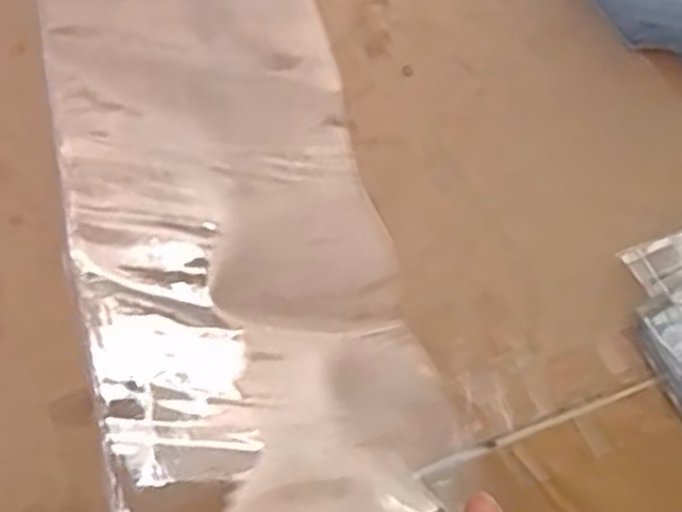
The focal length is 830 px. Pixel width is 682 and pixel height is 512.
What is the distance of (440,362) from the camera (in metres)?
0.36

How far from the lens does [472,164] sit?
418mm

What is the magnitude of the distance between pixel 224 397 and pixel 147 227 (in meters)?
0.08

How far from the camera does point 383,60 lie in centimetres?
44.0

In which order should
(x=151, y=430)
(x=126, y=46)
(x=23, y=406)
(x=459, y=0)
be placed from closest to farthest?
1. (x=151, y=430)
2. (x=23, y=406)
3. (x=126, y=46)
4. (x=459, y=0)

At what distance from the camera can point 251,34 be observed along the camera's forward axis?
43.1cm

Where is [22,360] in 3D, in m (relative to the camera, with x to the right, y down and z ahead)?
(-0.136, 0.045, 0.338)

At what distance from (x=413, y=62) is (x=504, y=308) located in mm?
142

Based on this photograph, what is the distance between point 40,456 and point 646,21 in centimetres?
36.2

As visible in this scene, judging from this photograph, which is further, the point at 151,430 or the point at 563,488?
the point at 563,488

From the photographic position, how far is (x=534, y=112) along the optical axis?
43.6 centimetres

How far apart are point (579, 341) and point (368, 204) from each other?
10.7 centimetres

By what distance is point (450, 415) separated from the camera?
1.148 feet

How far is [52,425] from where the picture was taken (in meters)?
0.33

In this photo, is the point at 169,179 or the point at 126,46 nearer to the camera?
the point at 169,179

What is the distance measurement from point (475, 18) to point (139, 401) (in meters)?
0.29

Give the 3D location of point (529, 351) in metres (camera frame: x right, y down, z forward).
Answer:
(0.077, 0.040, 0.371)

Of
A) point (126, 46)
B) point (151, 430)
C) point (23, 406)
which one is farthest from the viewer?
point (126, 46)

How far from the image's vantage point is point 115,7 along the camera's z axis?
409 mm

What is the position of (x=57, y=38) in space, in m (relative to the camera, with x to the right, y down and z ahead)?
(-0.135, -0.104, 0.380)

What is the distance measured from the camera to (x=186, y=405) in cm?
30.1

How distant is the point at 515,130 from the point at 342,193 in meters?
0.10
